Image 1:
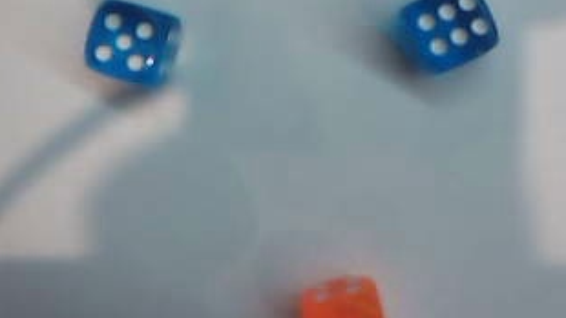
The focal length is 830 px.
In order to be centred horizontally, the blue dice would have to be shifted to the right.
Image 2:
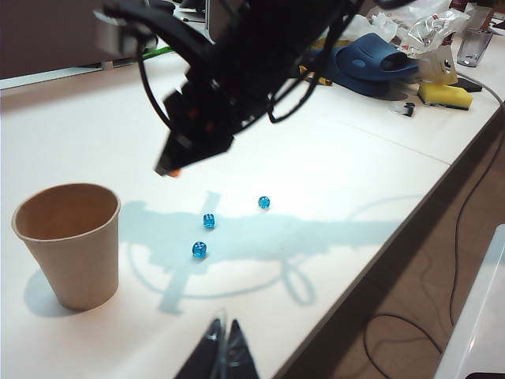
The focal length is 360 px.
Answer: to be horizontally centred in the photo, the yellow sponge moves left.
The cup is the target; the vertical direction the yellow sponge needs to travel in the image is down.
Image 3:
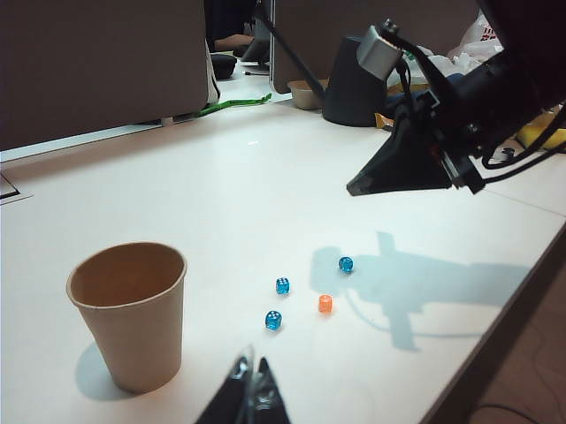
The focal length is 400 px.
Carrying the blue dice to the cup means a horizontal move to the left in the frame.
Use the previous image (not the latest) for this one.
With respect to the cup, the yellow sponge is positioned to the right in the frame.
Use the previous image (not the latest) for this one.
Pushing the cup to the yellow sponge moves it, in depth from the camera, farther
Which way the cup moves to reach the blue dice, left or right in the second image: right.
